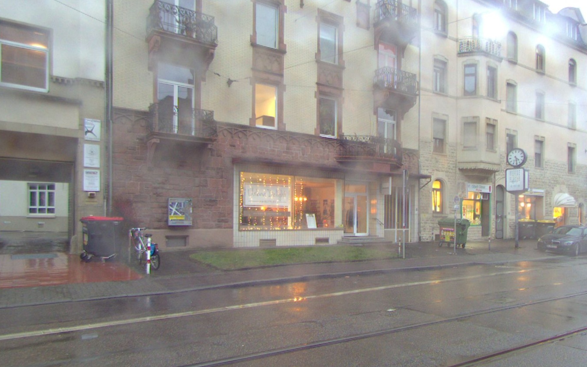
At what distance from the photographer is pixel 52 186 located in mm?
34907

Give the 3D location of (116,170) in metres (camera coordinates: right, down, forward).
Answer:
(-6.41, -0.44, 15.89)

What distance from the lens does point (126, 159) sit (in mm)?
16106

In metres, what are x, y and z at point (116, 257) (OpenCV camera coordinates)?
(-5.28, 2.14, 12.93)

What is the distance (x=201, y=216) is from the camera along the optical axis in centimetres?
1752

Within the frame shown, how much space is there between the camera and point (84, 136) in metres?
15.2

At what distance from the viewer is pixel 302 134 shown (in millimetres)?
20395

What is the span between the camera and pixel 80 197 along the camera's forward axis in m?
15.0

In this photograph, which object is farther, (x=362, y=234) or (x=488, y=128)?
(x=488, y=128)

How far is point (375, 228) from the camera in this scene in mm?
22623

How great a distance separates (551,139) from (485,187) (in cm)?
988

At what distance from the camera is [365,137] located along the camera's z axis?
2251 cm

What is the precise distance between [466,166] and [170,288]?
22.2m

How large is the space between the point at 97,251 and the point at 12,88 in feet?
18.9

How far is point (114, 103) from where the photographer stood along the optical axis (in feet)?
52.6

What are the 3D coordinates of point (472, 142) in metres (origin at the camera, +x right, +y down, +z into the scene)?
(11.05, -2.44, 26.27)

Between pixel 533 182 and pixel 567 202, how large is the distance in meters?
3.61

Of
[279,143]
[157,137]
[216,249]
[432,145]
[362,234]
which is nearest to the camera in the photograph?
[216,249]

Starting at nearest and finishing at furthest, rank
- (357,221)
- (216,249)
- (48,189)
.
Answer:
(216,249) → (357,221) → (48,189)

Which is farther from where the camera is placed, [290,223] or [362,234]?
[362,234]

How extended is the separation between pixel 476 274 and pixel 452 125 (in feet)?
55.7

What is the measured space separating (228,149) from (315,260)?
7092 millimetres

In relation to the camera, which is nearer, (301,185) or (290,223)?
(290,223)
